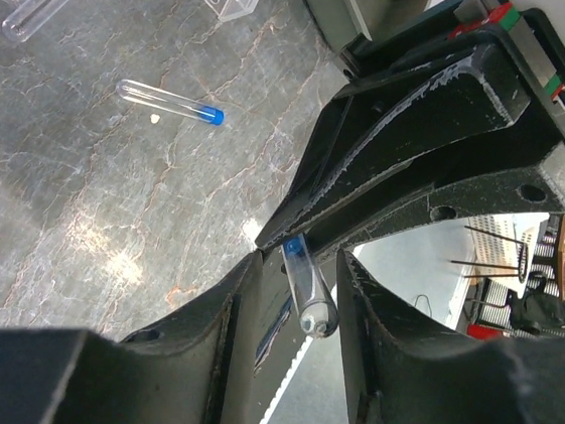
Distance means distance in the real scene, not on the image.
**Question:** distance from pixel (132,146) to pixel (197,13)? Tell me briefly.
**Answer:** My estimate is 120 mm.

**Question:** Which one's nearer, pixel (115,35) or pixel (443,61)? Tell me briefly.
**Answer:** It looks like pixel (443,61) is nearer.

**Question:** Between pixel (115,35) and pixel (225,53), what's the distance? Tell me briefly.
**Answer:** Just about 94 mm.

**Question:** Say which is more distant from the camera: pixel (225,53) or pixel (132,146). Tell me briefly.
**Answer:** Pixel (225,53), it's more distant.

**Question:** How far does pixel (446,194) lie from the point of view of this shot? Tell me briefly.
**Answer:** About 135 mm.

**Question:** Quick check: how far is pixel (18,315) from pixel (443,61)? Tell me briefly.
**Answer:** Estimated: 254 mm.

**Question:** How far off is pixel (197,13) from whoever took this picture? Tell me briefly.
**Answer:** I'd estimate 307 mm.

